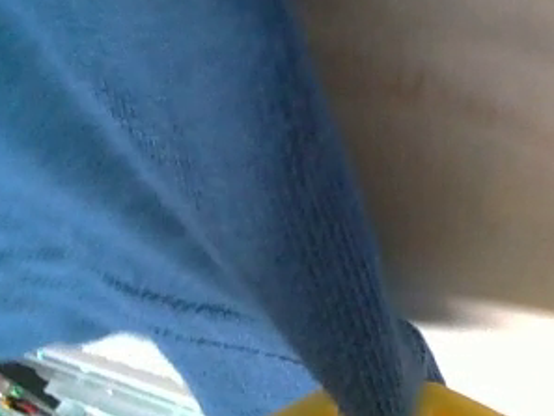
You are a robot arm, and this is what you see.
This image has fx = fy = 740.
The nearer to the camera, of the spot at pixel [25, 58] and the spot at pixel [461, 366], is the spot at pixel [25, 58].
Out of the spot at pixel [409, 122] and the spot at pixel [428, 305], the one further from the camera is the spot at pixel [428, 305].
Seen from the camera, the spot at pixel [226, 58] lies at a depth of 6.7 cm.
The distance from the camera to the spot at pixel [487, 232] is 8.0 cm.
